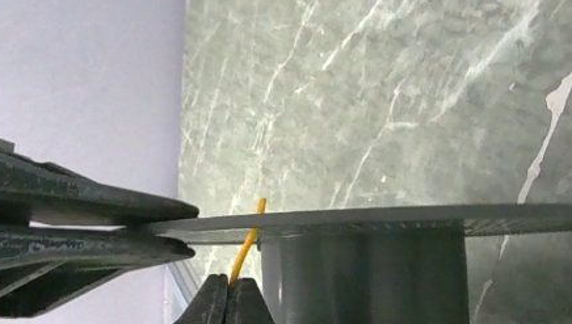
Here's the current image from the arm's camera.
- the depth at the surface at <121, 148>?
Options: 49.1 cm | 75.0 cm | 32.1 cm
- 75.0 cm
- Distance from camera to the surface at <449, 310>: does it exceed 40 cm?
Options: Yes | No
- No
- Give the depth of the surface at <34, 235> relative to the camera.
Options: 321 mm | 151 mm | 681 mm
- 151 mm
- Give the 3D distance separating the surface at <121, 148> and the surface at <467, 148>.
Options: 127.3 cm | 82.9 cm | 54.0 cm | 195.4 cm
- 54.0 cm
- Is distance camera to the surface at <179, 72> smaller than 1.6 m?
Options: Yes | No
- Yes
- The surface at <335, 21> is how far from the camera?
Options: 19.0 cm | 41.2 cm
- 41.2 cm
